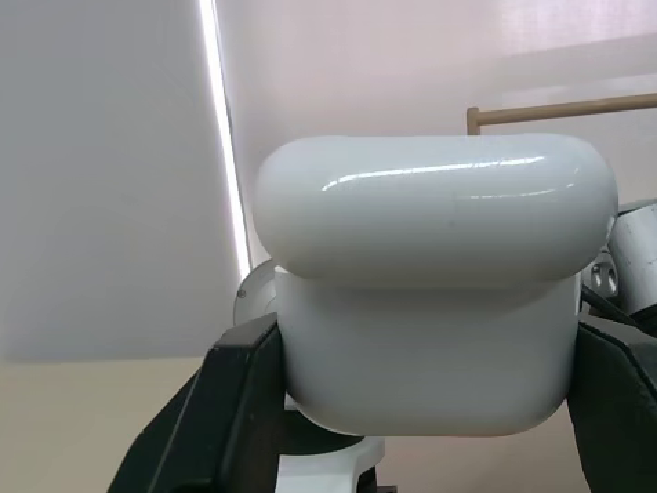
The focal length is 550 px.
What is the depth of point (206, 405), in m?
0.069
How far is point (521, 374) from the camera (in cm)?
8.9
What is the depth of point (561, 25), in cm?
88.6
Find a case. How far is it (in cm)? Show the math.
Pixel: (427, 327)
Endpoints: (276, 288), (578, 284)
Apparent size = sqrt((578 - 276)**2 + (288 - 284)**2) = 302 px
True size ~ 4.8 cm
Distance from the camera = focal length * true size / apparent size = 550 * 4.8 / 302 = 8.7 cm
